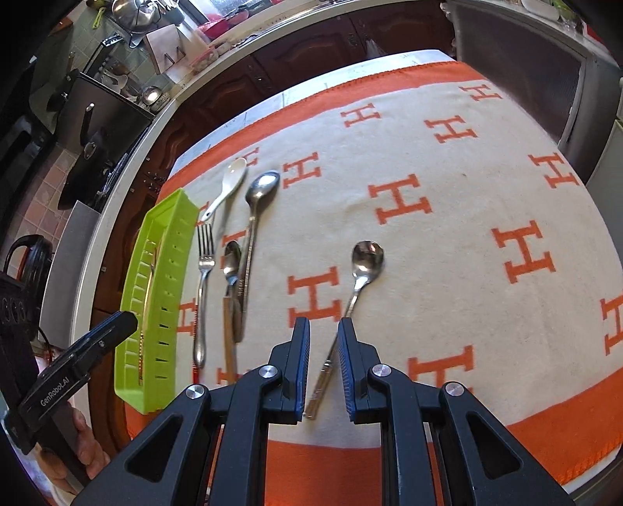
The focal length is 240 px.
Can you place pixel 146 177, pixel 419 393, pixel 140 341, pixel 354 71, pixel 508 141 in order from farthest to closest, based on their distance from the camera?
pixel 146 177
pixel 354 71
pixel 140 341
pixel 508 141
pixel 419 393

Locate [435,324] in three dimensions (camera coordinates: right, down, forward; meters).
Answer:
(0.077, 0.039, 0.146)

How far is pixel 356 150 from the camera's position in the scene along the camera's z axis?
9.17 inches

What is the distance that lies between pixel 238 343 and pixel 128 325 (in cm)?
10.4

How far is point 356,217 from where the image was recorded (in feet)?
0.665

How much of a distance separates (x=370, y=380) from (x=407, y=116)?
0.896 feet

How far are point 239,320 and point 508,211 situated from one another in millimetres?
256

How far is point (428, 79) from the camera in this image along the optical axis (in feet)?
0.781

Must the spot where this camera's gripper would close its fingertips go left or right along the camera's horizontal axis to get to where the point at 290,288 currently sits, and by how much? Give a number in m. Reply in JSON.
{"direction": "left", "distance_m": 0.028}

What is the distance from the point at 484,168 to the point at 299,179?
0.628 ft

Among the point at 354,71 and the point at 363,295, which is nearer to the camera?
the point at 363,295

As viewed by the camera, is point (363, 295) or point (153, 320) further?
point (153, 320)

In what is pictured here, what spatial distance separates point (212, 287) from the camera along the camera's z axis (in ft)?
0.808

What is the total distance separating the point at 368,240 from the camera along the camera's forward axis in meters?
0.190

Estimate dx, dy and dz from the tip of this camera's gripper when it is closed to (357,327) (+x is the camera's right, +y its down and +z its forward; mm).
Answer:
(24, 7, 39)

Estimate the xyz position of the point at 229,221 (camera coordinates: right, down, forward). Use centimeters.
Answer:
(-11.4, -5.7, 27.5)

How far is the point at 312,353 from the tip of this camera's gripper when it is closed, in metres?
0.055

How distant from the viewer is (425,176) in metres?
0.188

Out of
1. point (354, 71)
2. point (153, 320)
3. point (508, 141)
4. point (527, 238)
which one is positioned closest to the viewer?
point (527, 238)

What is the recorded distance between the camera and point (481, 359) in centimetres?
12.3

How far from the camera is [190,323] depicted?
0.244 meters

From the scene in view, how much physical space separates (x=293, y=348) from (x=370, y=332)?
0.083m

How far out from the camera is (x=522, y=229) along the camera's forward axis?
0.448ft

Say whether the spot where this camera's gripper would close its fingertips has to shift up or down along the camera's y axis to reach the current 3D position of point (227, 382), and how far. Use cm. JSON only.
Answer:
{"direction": "down", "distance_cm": 7.2}

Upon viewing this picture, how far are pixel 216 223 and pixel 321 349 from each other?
21.6 centimetres

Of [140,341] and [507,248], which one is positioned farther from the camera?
[140,341]

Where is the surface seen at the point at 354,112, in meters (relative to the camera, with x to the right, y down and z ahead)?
(0.042, -0.201, 0.261)
